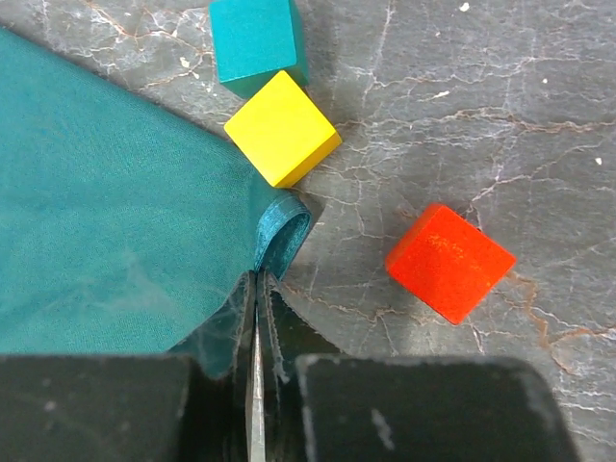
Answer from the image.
State whether the cloth located at (66, 220) appears left or right of the gripper.
Answer: Left.
Could you work out how far sideways the hand has to go to line up with the orange cube located at (446, 262), in cm?
Answer: Right: 5 centimeters.
Going 8 centimeters along the direction the fingers point: short of the cloth located at (66, 220) still?
Answer: No.
